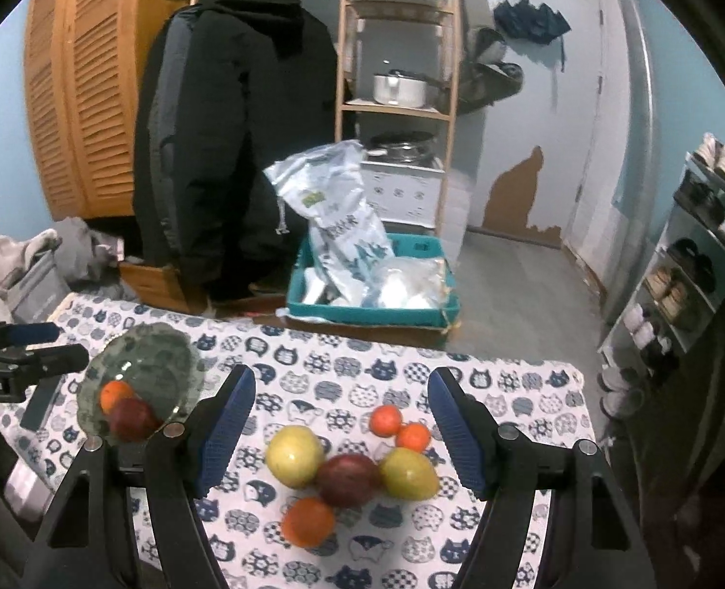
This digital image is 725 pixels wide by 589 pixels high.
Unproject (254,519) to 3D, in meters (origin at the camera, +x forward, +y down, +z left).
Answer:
(0.267, 0.270, 0.123)

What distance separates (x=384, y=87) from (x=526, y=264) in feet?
3.969

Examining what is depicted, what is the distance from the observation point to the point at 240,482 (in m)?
0.300

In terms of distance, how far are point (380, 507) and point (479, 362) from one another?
0.882 feet

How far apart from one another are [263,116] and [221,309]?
2.106 ft

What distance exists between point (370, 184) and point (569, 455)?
0.758 meters

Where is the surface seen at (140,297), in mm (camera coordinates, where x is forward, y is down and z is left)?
(942, 11, 865)

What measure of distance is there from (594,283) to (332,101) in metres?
1.596

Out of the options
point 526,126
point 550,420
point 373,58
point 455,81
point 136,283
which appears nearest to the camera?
point 550,420

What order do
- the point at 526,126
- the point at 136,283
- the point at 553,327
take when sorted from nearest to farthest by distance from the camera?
1. the point at 136,283
2. the point at 553,327
3. the point at 526,126

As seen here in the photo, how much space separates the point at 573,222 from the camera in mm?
1477

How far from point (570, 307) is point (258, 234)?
1377 mm

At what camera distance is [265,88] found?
1.685 feet

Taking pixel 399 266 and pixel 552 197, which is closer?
pixel 399 266

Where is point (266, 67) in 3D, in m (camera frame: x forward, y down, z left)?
(0.498, -0.502, 0.201)

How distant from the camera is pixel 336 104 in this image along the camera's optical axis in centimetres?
72.6

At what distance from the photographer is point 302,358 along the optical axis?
0.457m

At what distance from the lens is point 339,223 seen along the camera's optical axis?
0.641 metres

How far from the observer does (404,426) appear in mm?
365

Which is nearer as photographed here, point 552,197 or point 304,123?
point 304,123

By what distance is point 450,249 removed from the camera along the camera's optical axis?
4.075ft

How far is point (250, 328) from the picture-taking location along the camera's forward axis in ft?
1.571
